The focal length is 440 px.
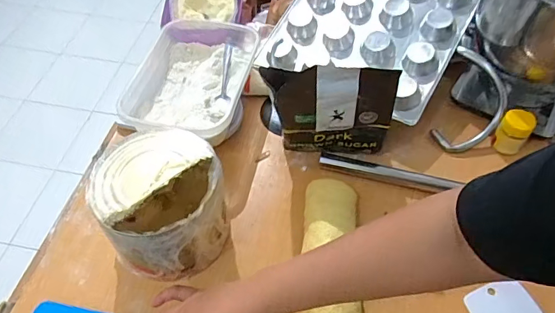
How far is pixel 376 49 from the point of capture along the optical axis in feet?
2.318

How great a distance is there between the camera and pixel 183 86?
729 mm

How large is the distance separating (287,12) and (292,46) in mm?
69

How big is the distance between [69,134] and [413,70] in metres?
1.409

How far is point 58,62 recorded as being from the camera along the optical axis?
1.889 m

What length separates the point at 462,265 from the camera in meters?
0.398

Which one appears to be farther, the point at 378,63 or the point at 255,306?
the point at 378,63

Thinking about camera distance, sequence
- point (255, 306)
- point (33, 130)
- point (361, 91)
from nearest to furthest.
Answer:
1. point (255, 306)
2. point (361, 91)
3. point (33, 130)

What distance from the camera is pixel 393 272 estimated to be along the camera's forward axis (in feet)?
1.356

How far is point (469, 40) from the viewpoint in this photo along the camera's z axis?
81.5 centimetres

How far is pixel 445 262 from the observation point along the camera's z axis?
15.73 inches

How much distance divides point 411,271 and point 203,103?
420 mm

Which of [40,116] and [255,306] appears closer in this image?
[255,306]

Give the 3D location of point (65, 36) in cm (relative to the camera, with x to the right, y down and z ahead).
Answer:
(-94.0, -53.2, 193.5)

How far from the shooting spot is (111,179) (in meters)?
0.512

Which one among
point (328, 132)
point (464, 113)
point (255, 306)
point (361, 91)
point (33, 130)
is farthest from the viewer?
point (33, 130)

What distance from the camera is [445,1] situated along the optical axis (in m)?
0.735

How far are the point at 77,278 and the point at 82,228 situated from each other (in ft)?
0.232

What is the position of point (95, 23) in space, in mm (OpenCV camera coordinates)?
(-826, -602, 1972)

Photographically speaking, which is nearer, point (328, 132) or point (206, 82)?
point (328, 132)

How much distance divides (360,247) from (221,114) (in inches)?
13.63

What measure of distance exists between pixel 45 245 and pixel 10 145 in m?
1.221

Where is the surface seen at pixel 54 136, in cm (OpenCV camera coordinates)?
(-85.1, -7.6, 166.1)
